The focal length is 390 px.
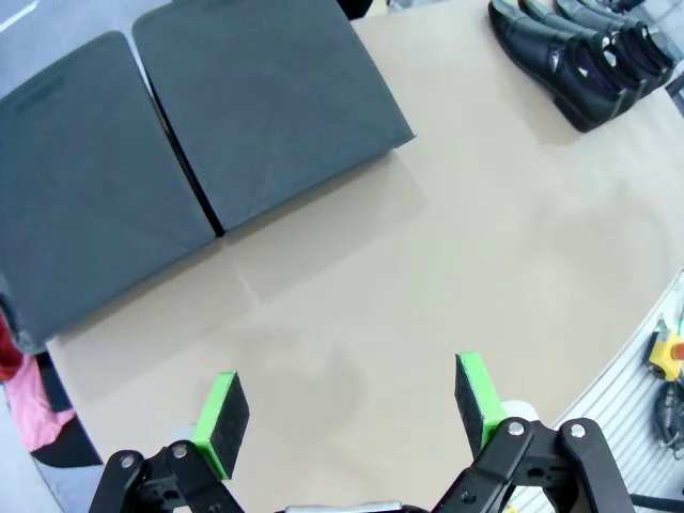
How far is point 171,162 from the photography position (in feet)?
1.052

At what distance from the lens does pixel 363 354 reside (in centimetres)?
39.1

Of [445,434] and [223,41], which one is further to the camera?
[445,434]

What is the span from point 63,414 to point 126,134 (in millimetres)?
794

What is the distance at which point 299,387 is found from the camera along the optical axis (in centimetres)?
37.4

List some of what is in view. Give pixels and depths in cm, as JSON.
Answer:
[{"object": "shoes", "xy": [583, 55], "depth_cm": 45.7}, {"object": "platforms", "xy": [268, 96], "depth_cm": 34.5}, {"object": "yellow button box", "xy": [668, 354], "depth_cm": 54.3}]

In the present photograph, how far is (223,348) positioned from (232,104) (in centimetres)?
23.9

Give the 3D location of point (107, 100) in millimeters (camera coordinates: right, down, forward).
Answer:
(-226, -155, 301)

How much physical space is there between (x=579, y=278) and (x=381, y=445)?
33.2 cm

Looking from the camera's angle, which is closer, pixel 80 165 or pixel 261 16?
pixel 80 165

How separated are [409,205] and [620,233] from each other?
346 mm

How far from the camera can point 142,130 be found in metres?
0.313

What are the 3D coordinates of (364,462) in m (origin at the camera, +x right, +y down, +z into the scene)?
(0.022, 0.207, 0.367)

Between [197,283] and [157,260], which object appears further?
[197,283]

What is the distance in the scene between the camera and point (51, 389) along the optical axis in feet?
2.350

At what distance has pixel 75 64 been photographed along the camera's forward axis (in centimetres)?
28.7

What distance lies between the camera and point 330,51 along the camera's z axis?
36.1cm

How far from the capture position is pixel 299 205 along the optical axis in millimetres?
414
